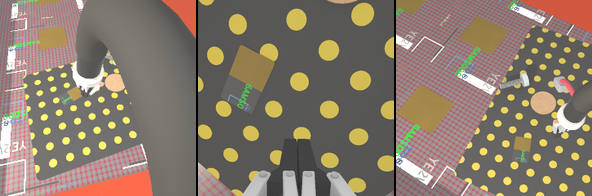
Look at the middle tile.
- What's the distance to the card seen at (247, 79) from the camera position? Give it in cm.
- I'd say 27.7 cm.
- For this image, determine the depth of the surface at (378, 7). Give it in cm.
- I'd estimate 22.6 cm.
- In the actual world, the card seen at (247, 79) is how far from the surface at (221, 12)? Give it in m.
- About 0.094 m, straight-line.
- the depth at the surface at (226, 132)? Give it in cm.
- The camera is 30.9 cm from the surface at (226, 132).
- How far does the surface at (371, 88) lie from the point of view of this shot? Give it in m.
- The surface at (371, 88) sits about 0.253 m away.
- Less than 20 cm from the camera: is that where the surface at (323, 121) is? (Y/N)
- N.
